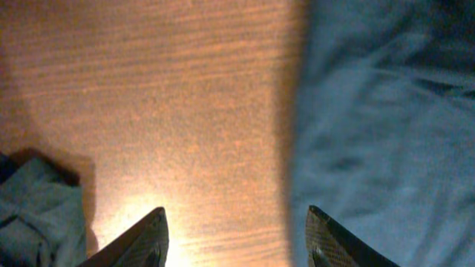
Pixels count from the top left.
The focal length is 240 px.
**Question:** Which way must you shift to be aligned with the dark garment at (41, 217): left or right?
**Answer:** Left

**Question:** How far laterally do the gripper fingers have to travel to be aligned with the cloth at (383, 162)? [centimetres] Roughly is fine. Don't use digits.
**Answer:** Right: twelve centimetres

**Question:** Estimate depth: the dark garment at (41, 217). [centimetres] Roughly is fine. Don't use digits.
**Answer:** Twenty centimetres

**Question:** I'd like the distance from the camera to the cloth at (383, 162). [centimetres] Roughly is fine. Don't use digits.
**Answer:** Nineteen centimetres

